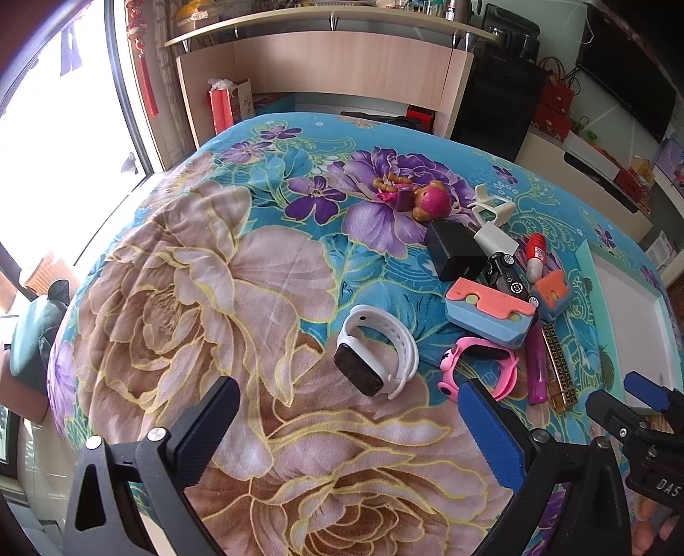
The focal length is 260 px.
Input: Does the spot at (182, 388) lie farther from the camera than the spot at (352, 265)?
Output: no
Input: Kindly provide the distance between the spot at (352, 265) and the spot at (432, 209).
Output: approximately 102 millimeters
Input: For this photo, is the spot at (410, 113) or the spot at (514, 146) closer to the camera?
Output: the spot at (514, 146)
